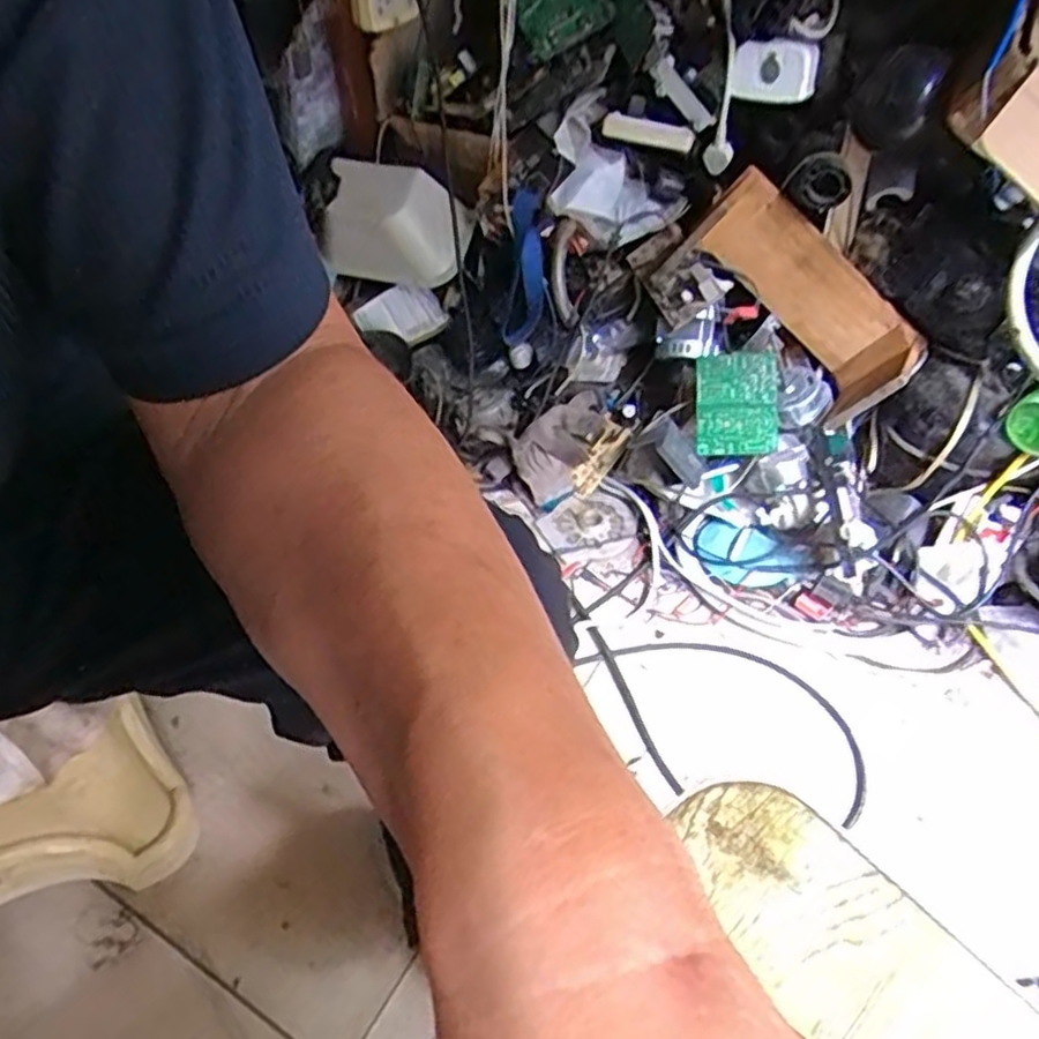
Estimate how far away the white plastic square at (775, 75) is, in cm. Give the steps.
Edges: (731, 71), (818, 71)
Actual size ~ 9.2 cm
Apparent size = 818 - 731 = 87 px
Focal length ~ 800 px
Depth = focal length * actual size / apparent size = 800 * 9.2 / 87 = 84.6 cm
